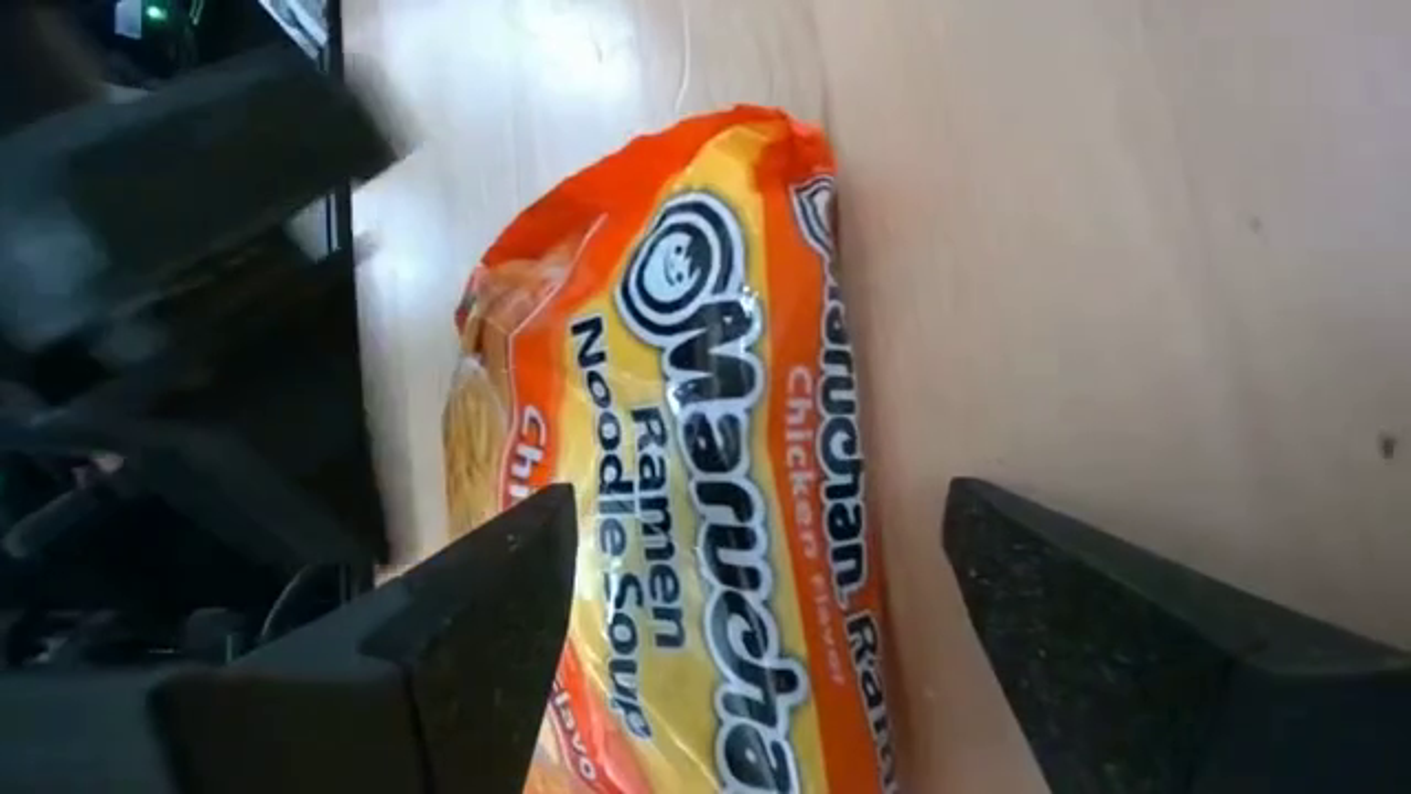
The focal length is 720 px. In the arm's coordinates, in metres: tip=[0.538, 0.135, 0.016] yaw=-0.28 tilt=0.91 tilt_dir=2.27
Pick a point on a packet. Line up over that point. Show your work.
Packet: at (660, 462)
Where the gripper would land: (776, 519)
Gap right in the image ≈ -0.009 m
Gap up in the image ≈ 0.009 m
Image right, in the arm's axes = (cos(yaw), sin(yaw)) = (cos(-0.28), sin(-0.28)) = (0.961, -0.276)
Image up, in the arm's axes = (-sin(yaw), cos(yaw)) = (0.276, 0.961)
Move = gap right · image right + gap up · image up = -0.009 · (0.961, -0.276) + 0.009 · (0.276, 0.961) = (-0.006, 0.011) m
New position = tip + move = (0.538, 0.135) + (-0.006, 0.011) = (0.532, 0.146) m
Distance to move = √((-0.006)² + 0.011²) = 0.013 m
Lined up already (within 0.02 m)? 0.013 < 0.02, so yes
